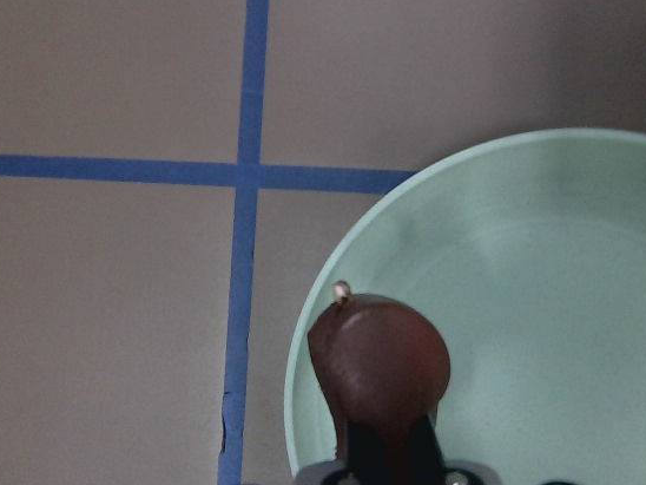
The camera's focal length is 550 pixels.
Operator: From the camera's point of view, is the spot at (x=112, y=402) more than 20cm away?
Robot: yes
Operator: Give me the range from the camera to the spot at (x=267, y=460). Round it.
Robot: 23cm
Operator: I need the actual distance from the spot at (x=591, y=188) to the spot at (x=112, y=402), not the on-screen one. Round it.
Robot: 22cm
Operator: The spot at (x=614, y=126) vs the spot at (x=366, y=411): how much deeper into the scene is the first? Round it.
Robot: 6cm
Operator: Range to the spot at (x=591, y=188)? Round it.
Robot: 19cm
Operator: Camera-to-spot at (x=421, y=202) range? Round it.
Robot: 20cm
